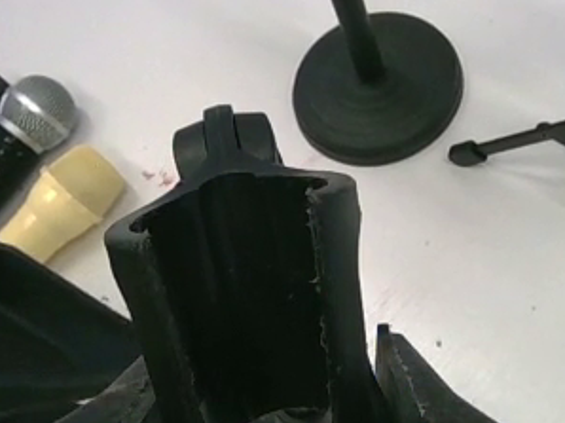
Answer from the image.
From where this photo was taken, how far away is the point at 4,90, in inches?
21.7
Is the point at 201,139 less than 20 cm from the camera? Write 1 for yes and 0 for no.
1
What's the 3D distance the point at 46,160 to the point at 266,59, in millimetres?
175
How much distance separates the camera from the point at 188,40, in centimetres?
56.2
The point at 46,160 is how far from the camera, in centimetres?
54.9
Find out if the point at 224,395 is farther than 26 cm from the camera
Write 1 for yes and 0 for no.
0
